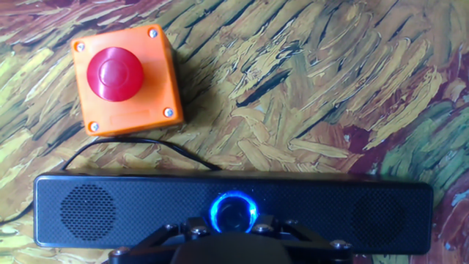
- the red button width across: 4 centimeters
- the red button camera range: 24 centimeters
- the speaker seen at column 101, row 208 distance from lens: 27 centimeters
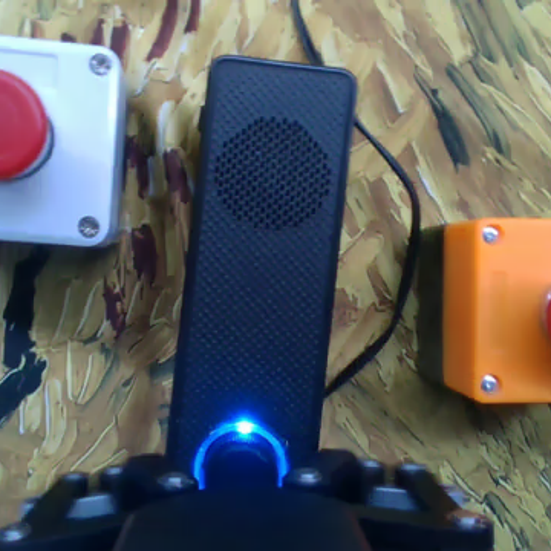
- the speaker width across: 6 centimeters
- the speaker camera range: 27 centimeters
